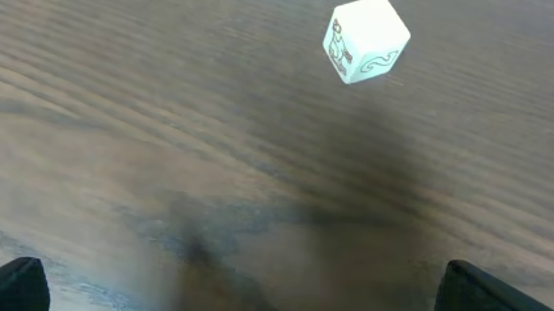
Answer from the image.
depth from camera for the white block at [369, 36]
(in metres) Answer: Estimated at 0.208 metres.
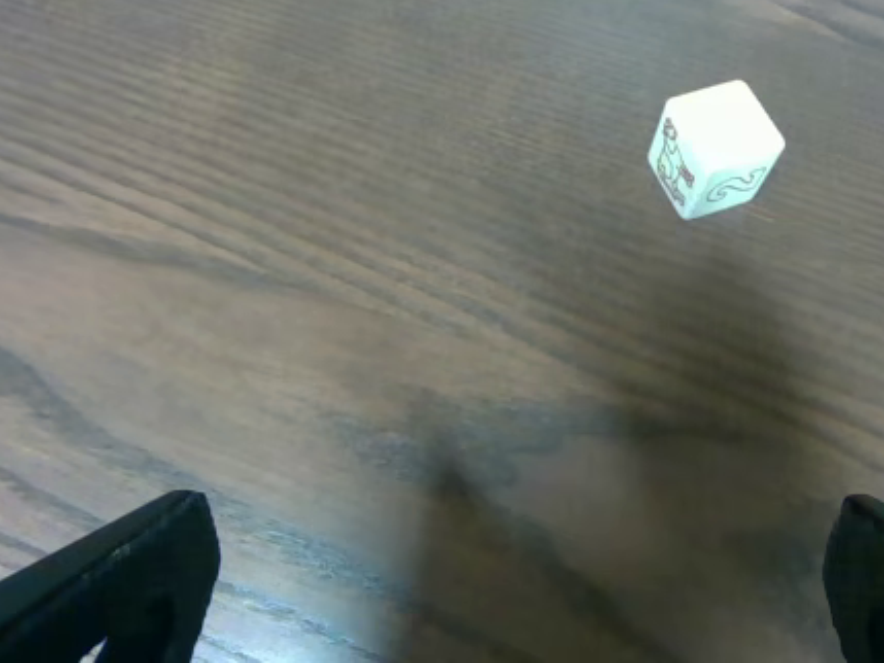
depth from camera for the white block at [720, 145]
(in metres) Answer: Estimated at 0.208 metres.
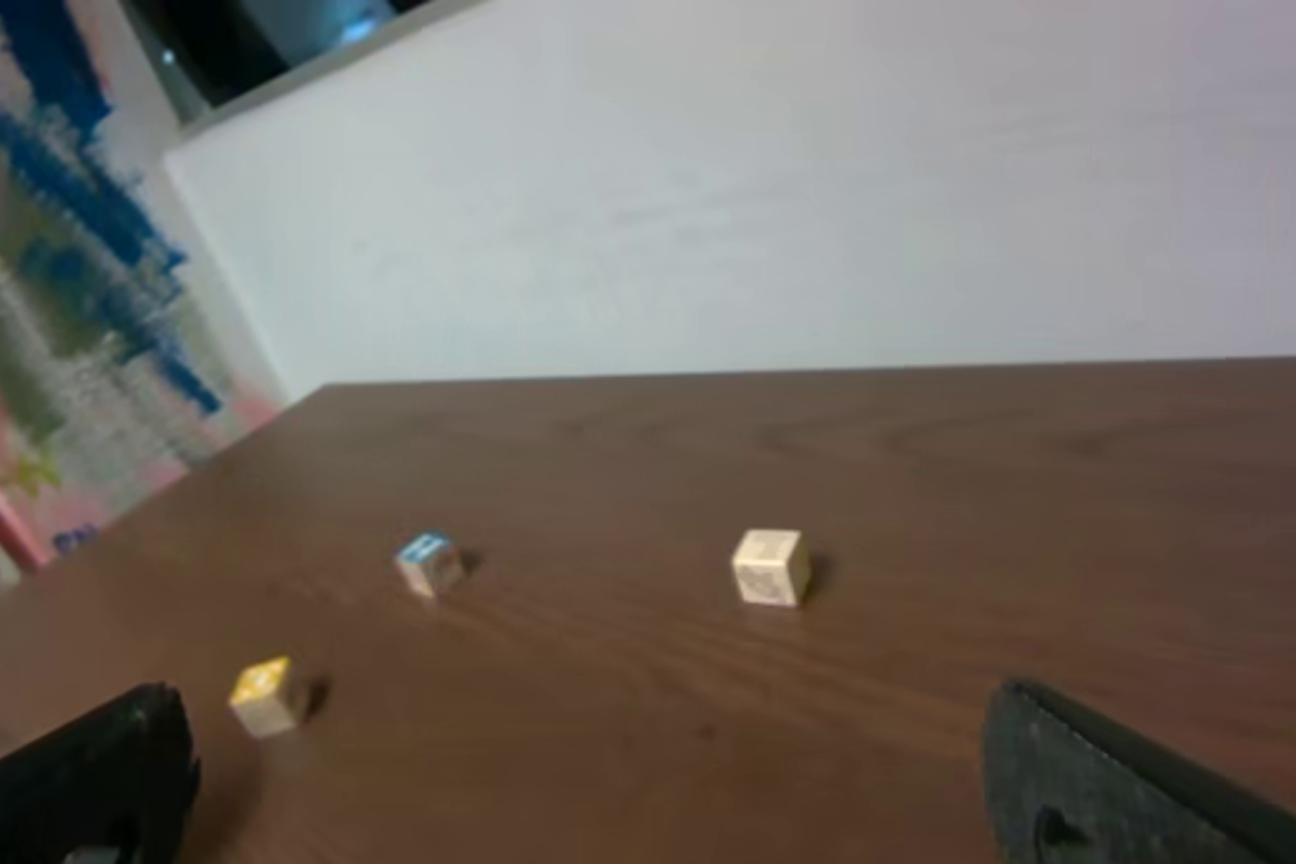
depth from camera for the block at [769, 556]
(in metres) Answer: Estimated at 0.426 metres.
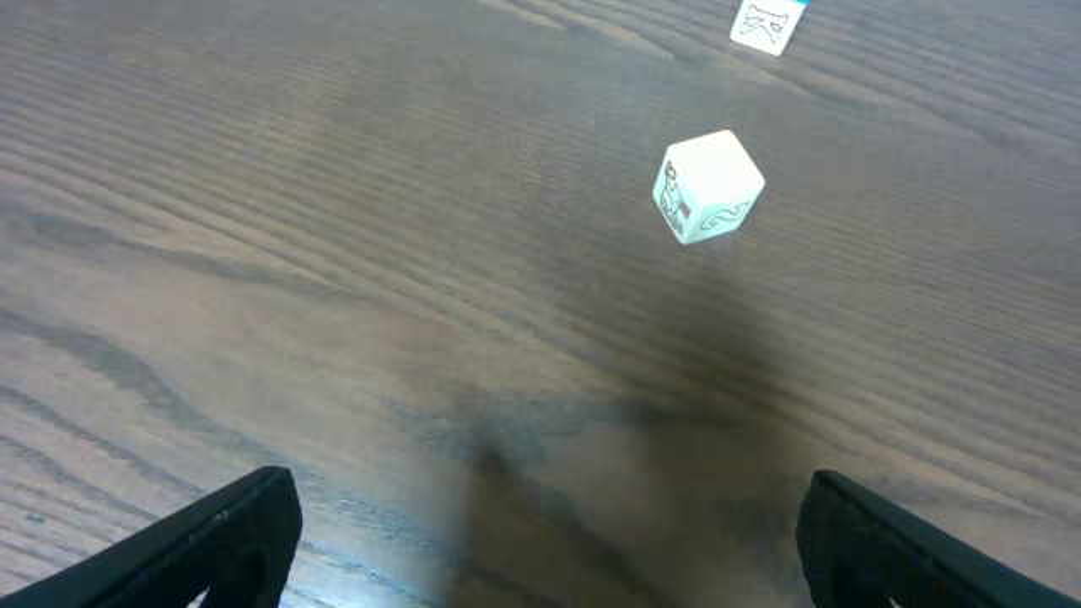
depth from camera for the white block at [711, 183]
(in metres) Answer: Estimated at 0.208 metres.
